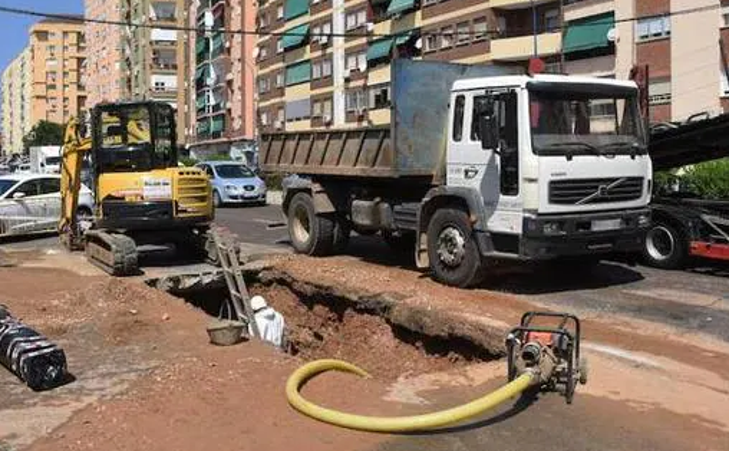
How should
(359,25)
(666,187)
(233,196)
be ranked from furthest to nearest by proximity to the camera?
(359,25), (233,196), (666,187)

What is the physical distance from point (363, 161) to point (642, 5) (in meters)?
26.6

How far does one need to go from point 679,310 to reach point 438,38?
42.1 meters

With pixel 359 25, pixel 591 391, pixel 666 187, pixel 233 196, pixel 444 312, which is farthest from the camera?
pixel 359 25

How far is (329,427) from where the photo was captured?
6.31 m

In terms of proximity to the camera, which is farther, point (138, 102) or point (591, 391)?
point (138, 102)

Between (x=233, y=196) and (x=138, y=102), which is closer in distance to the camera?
(x=138, y=102)

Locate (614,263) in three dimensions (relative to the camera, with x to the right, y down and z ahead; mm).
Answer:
(3964, 602, 14347)

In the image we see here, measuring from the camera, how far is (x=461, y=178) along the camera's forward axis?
12056 millimetres

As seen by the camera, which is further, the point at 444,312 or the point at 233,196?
the point at 233,196

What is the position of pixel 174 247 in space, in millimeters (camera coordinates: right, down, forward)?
(-3735, 437, 17718)

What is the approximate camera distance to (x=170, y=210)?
49.0 feet

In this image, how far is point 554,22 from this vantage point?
4400 centimetres

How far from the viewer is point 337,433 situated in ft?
20.3

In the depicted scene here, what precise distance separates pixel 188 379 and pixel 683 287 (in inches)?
283

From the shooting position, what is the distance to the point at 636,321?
995 cm

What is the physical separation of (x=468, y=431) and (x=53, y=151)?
54.8 metres

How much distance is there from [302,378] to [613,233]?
18.9 ft

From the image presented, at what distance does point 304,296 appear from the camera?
13912 mm

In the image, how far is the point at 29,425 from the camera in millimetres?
6482

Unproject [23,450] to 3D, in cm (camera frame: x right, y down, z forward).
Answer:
(-224, 148, 594)

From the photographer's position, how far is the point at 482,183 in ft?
38.3

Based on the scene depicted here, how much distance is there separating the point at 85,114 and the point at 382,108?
4110 cm
